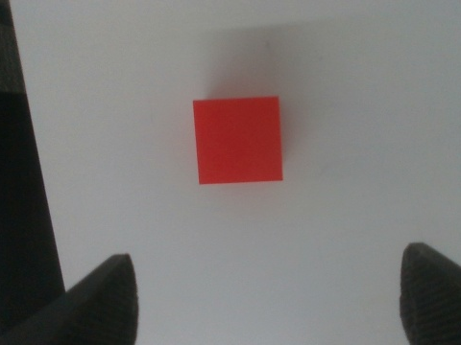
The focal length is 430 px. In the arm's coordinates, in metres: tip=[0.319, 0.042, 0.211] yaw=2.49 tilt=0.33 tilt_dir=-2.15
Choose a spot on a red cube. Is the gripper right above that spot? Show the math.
Red cube: pixel (238, 140)
Spot straight below the gripper: (274, 201)
Gap right in the image ~ -0.018 m
Gap up in the image ~ 0.042 m
Image right, in the arm's axes = (cos(yaw), sin(yaw)) = (cos(2.49), sin(2.49)) = (-0.795, 0.606)
Image up, in the arm's axes = (-sin(yaw), cos(yaw)) = (-0.606, -0.795)
Move = gap right * image right + gap up * image up = -0.018 * (-0.795, 0.606) + 0.042 * (-0.606, -0.795) = (-0.011, -0.044) m
Goal = tip + move = (0.319, 0.042) + (-0.011, -0.044) = (0.308, -0.002) m
Distance to move = sqrt((-0.011)**2 + (-0.044)**2) = 0.045 m
Lined up (within 0.02 m)? 0.045 >= 0.02, so no
